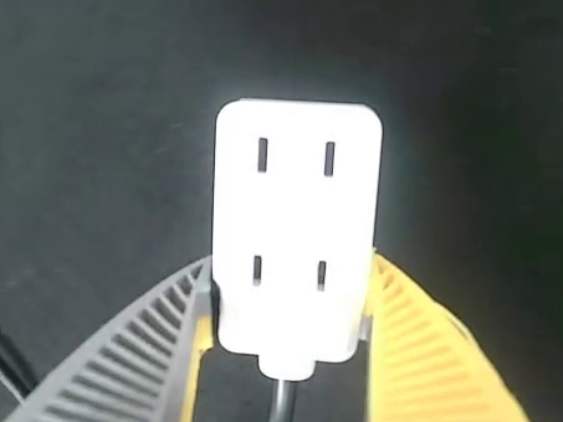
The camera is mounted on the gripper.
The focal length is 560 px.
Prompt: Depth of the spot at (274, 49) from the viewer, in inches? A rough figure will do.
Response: Close to 6 in.

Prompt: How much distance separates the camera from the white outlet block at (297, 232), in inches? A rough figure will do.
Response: 5 in, roughly.

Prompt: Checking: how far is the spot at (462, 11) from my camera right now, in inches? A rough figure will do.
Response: I'd say 6 in.

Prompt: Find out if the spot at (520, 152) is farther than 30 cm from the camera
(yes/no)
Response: no

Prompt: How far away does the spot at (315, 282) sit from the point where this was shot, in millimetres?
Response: 121 mm or so.

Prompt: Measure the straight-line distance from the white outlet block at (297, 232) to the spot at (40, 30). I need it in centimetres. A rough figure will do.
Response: It comes to 10 cm.

